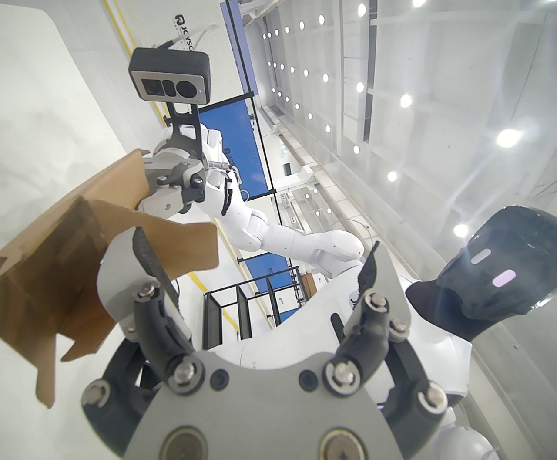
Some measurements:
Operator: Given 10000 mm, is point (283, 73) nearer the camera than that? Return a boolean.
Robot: True
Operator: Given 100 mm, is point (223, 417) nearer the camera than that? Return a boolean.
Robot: True
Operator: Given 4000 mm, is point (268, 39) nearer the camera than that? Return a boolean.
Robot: False
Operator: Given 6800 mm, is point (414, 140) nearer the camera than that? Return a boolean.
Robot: True
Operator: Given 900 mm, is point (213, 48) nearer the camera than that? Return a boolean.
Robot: False
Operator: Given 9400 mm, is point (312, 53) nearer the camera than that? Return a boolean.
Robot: True
